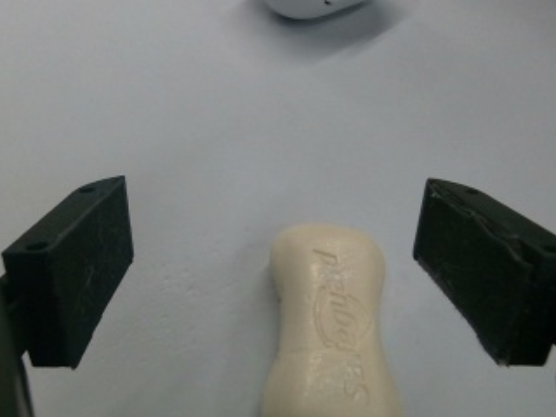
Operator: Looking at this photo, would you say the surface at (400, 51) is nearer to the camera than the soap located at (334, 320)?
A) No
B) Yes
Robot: A
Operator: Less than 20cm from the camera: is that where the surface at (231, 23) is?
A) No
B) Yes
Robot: A
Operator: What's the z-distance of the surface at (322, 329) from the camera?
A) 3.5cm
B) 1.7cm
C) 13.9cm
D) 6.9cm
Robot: C
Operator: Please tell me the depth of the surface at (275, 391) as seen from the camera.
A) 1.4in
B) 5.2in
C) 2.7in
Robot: B
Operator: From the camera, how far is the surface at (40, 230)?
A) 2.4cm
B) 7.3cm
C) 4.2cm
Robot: B
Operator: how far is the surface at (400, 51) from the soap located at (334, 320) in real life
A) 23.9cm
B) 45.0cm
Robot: A
